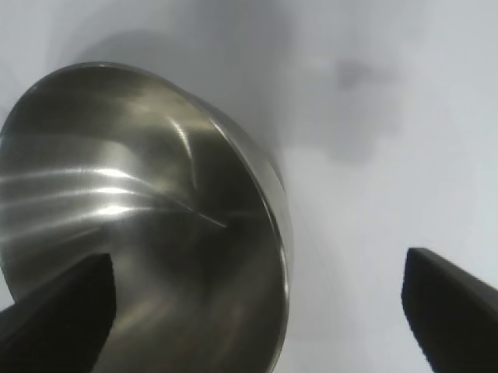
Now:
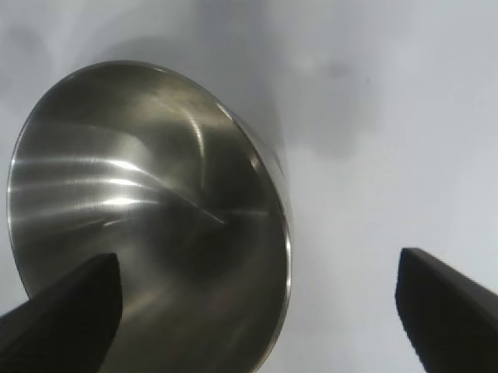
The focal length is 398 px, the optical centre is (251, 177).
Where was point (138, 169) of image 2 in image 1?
[128, 176]
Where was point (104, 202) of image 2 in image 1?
[96, 212]
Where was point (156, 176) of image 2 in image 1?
[148, 182]
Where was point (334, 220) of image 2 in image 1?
[334, 219]
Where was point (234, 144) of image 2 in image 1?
[225, 144]
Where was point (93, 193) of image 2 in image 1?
[84, 204]
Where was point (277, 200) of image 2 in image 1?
[266, 205]
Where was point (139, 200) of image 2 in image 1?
[132, 208]
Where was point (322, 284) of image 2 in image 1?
[325, 286]
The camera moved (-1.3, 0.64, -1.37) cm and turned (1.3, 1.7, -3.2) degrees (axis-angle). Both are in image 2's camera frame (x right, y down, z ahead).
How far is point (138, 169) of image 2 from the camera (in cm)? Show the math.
Same point in image 1: (128, 176)
Lens distortion: small
With the camera's turn undone = (128, 176) rotated by (-1.3, -1.7, 3.2) degrees = (115, 178)
Shift in x = 115 - 138 = -23 px
Pixels from centre = 115 - 251 = -136 px
Depth = (focal length × move right - pixels from centre × move ahead) / shift = (398 × (-1.3) - (-136) × (-1.37)) / (-23) = (-517.4 - 186.32) / (-23) = -703.72 / (-23) = 30.6 cm
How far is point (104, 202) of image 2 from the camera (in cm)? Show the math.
Same point in image 1: (96, 212)
Lens distortion: small
With the camera's turn undone = (96, 212) rotated by (-1.3, -1.7, 3.2) degrees = (80, 212)
Shift in x = 80 - 104 = -24 px
Pixels from centre = 80 - 251 = -171 px
Depth = (focal length × move right - pixels from centre × move ahead) / shift = (398 × (-1.3) - (-171) × (-1.37)) / (-24) = (-517.4 - 234.27) / (-24) = -751.67 / (-24) = 31.3 cm
